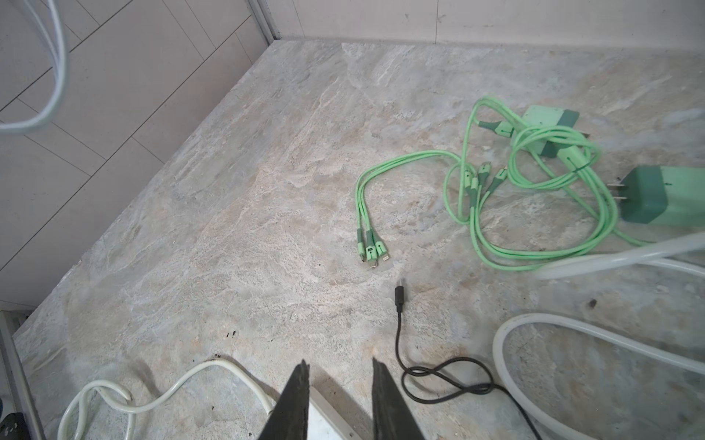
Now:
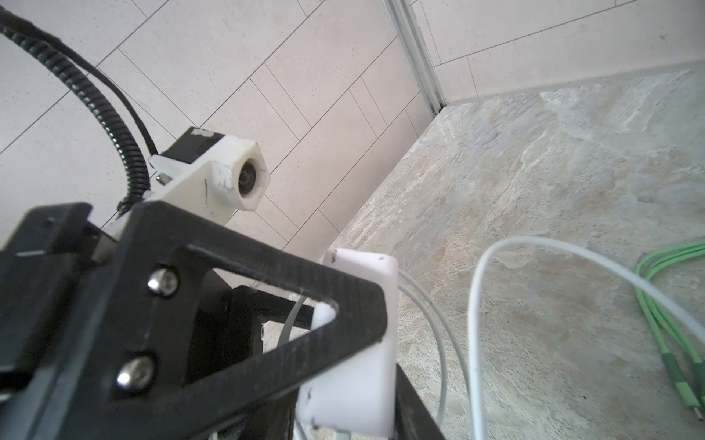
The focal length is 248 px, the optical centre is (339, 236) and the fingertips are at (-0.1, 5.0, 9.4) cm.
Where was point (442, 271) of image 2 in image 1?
[251, 195]
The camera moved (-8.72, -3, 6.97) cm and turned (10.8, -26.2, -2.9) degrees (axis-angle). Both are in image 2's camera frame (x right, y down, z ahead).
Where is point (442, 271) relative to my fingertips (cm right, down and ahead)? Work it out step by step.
Same point in image 1: (251, 195)
Lens distortion: small
With the camera's turn undone = (251, 195) rotated by (-10.8, 26.2, 2.9) degrees = (369, 242)
Disparity in x = 369 - 442 = -73 px
Pixels from centre = 369 - 339 = 30 px
Depth = (focal length * move right - pixels from centre * move ahead) / disparity = (248 * (-8.72) - 30 * 6.97) / (-73) = (-2162.56 - 209.1) / (-73) = -2371.66 / (-73) = 32.5 cm
Right of the camera ≈ 13.5 cm
Down from the camera ≈ 4.3 cm
Offset = (right, down, depth) - fingertips = (13.5, 4.3, 32.5) - (-0.1, 5.0, 9.4) = (13.6, -0.7, 23.1) cm
Between the fingers? no
